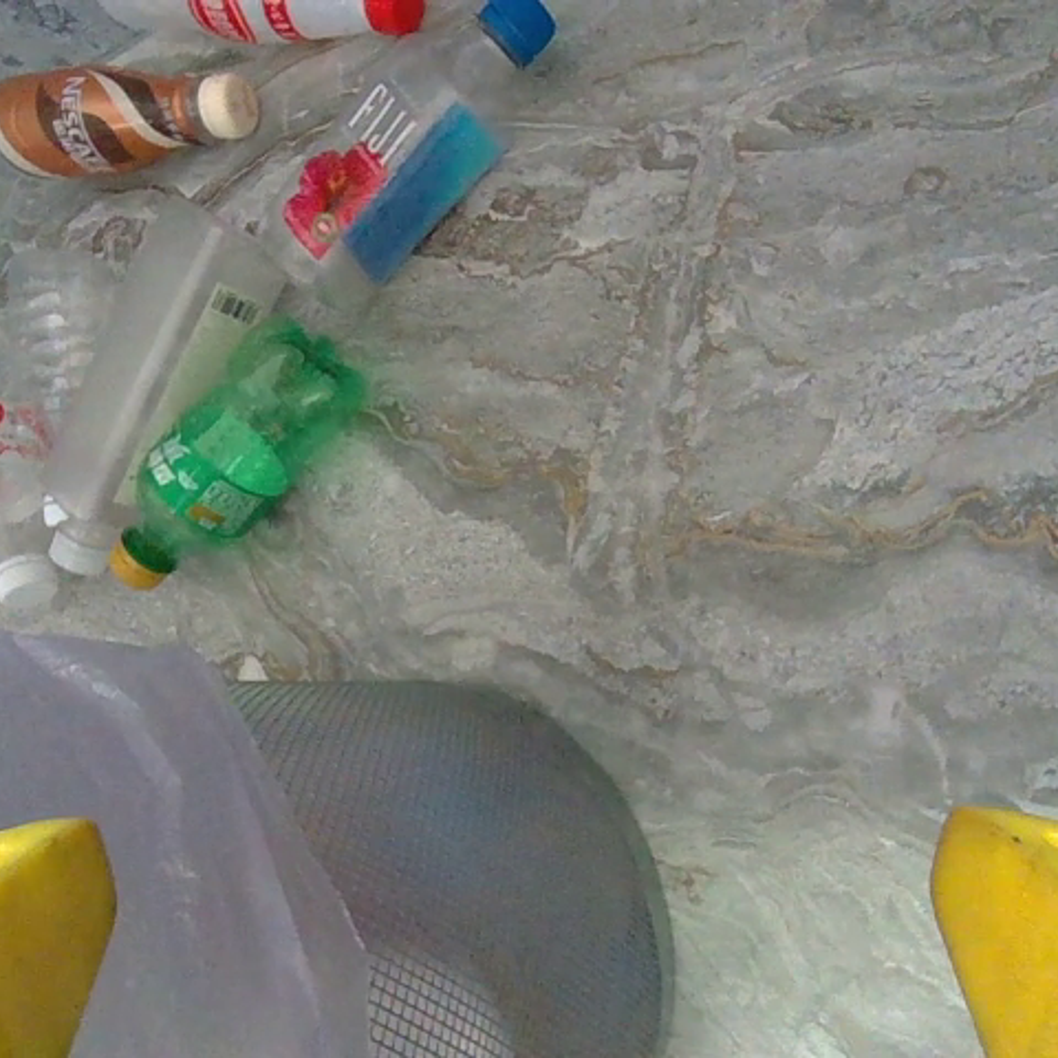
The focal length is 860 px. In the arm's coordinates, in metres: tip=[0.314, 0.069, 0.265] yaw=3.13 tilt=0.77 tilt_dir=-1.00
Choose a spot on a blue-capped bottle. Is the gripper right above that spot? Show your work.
Blue-capped bottle: at (415, 142)
Spot straight below the gripper: (849, 728)
Error right in the picture ≈ -0.149 m
Error up in the picture ≈ 0.250 m
Picture right, in the arm's axes = (cos(yaw), sin(yaw)) = (cos(3.13), sin(3.13)) = (-1.000, 0.012)
Picture up, in the arm's axes = (-sin(yaw), cos(yaw)) = (-0.012, -1.000)
Move = error right · picture right + error up · picture up = -0.149 · (-1.000, 0.012) + 0.250 · (-0.012, -1.000) = (0.146, -0.252) m
Target = tip + move = (0.314, 0.069) + (0.146, -0.252) = (0.460, -0.183) m
Length of the move = √(0.146² + (-0.252)²) = 0.291 m
Lined up (within 0.02 m)? 0.291 ≥ 0.02, so no
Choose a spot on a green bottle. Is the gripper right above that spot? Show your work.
Green bottle: at (234, 452)
Spot straight below the gripper: (849, 728)
Error right in the picture ≈ -0.250 m
Error up in the picture ≈ 0.126 m
Picture right, in the arm's axes = (cos(yaw), sin(yaw)) = (cos(3.13), sin(3.13)) = (-1.000, 0.012)
Picture up, in the arm's axes = (-sin(yaw), cos(yaw)) = (-0.012, -1.000)
Move = error right · picture right + error up · picture up = -0.250 · (-1.000, 0.012) + 0.126 · (-0.012, -1.000) = (0.248, -0.129) m
Target = tip + move = (0.314, 0.069) + (0.248, -0.129) = (0.562, -0.060) m
Length of the move = √(0.248² + (-0.129)²) = 0.280 m
Lined up (within 0.02 m)? 0.280 ≥ 0.02, so no
